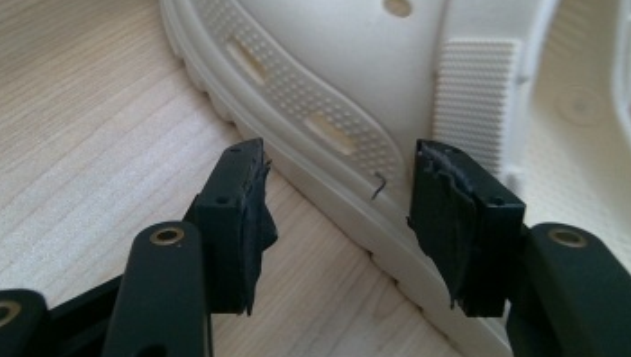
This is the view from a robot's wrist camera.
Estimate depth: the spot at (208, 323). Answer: 5.5 cm
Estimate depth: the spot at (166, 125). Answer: 14.8 cm
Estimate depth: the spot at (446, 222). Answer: 8.3 cm
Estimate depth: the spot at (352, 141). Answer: 10.7 cm
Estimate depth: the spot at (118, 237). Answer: 13.4 cm
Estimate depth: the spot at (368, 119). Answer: 9.7 cm
